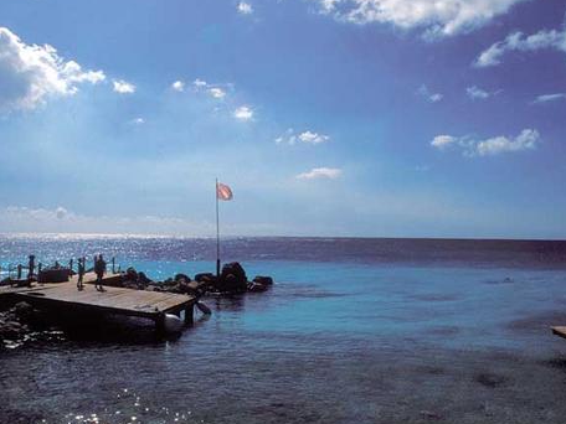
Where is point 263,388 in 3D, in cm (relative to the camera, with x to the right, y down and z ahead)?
(-67, 630, 1654)

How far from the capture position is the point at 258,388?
16.5 meters

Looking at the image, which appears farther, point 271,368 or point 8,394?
point 271,368

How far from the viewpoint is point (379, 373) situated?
18.3m

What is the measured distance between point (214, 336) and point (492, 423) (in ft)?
53.6

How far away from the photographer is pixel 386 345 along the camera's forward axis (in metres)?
23.5

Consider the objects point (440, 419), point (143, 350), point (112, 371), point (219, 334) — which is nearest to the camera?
point (440, 419)

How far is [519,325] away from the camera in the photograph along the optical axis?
2897 centimetres

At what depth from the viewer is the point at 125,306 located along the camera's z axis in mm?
25520

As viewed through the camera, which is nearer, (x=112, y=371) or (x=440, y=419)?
(x=440, y=419)

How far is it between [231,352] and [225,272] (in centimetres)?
2844

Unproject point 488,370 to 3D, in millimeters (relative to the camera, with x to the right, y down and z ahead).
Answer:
(8466, 6550, 18654)

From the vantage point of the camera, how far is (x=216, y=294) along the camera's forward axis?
45723mm

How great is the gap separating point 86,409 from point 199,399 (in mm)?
3363

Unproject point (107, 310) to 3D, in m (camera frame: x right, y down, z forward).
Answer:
(-9.13, 5.23, 25.18)

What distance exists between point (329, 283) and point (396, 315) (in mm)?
25460

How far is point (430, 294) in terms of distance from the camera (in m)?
47.3

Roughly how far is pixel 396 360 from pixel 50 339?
17.3m

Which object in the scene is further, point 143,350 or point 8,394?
point 143,350

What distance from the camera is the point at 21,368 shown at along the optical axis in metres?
19.1

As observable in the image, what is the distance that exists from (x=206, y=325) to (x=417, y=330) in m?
13.0

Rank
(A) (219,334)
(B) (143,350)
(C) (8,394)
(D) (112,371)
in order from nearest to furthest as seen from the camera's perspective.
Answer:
(C) (8,394), (D) (112,371), (B) (143,350), (A) (219,334)

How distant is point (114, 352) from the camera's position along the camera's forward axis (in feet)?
72.8
